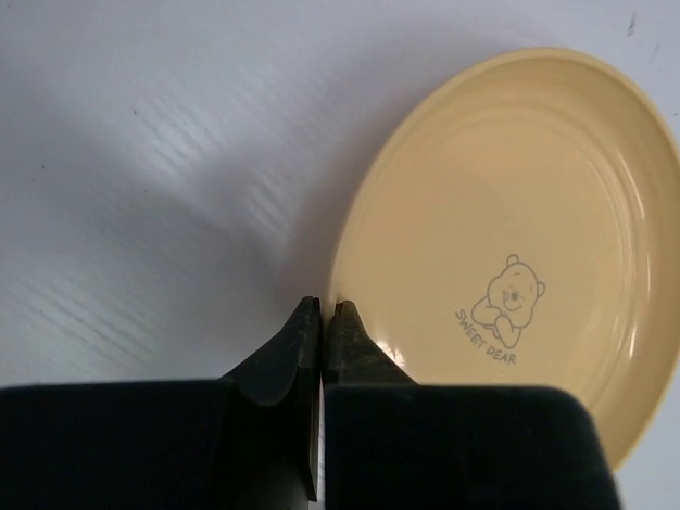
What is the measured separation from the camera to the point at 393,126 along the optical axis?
0.160m

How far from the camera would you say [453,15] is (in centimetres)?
16.2

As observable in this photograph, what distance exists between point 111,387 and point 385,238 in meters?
0.123

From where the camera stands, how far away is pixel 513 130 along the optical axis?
16.0 centimetres

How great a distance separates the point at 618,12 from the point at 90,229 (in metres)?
0.231

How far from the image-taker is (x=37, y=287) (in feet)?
0.445

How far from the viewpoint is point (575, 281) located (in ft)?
0.602

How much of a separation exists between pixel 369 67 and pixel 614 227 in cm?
12.8

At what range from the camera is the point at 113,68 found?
13.3 centimetres

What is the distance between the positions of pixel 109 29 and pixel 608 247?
0.687ft

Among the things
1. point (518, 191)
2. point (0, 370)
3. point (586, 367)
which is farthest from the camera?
point (586, 367)

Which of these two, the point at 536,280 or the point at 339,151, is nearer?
the point at 339,151

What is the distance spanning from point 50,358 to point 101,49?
3.94 inches

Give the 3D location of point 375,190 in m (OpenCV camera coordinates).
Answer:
(0.012, -0.022, 0.146)

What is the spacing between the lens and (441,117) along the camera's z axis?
0.148m

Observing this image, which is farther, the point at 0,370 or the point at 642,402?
the point at 642,402

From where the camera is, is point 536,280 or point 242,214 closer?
point 242,214

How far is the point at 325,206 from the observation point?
0.156 meters

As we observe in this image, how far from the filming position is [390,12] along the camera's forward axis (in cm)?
15.5

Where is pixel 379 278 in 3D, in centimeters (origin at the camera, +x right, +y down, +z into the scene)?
(1.4, 0.8, 15.3)

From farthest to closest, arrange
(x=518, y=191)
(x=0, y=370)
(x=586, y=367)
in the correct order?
1. (x=586, y=367)
2. (x=518, y=191)
3. (x=0, y=370)

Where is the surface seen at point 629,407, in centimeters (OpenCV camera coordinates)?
(13.6, 7.2, 19.4)

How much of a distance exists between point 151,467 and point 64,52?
14.1 cm
